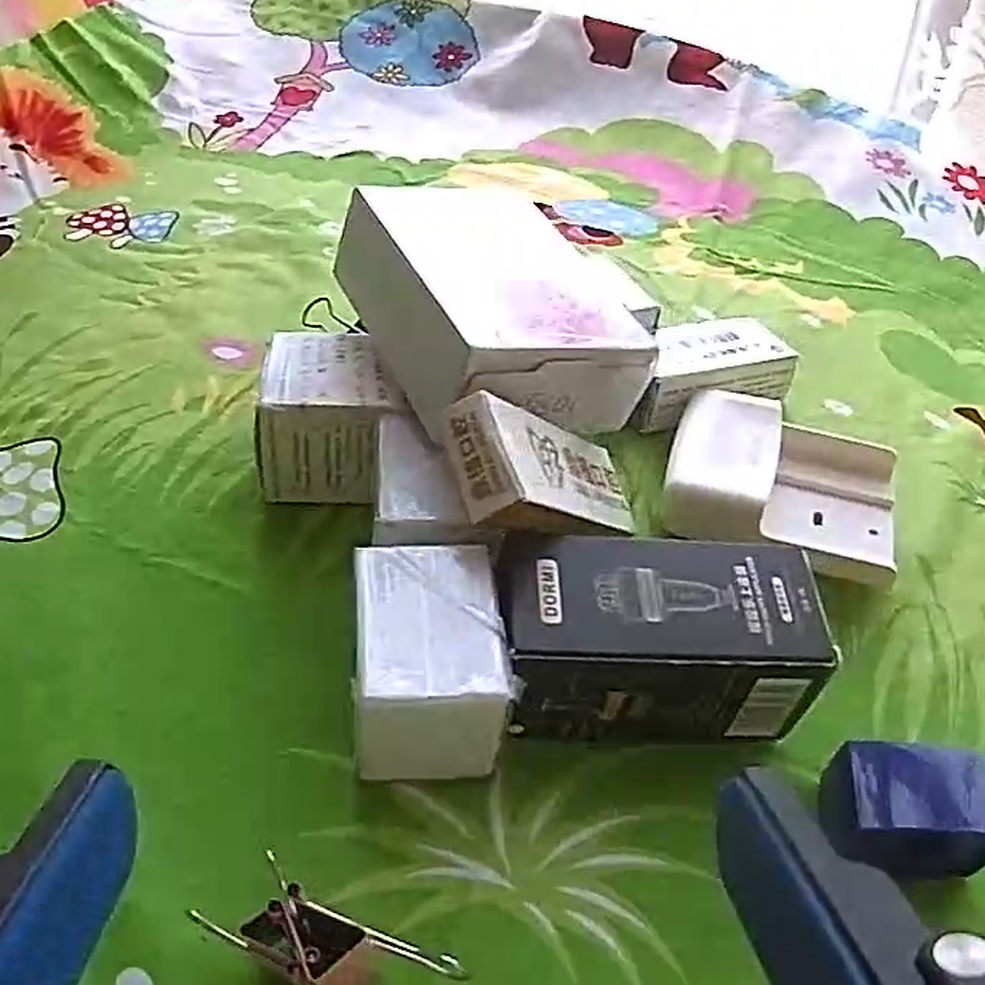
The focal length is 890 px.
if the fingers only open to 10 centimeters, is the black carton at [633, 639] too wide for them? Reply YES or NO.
NO
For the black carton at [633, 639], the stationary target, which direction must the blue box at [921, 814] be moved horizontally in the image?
left
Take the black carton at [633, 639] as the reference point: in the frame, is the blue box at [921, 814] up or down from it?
down
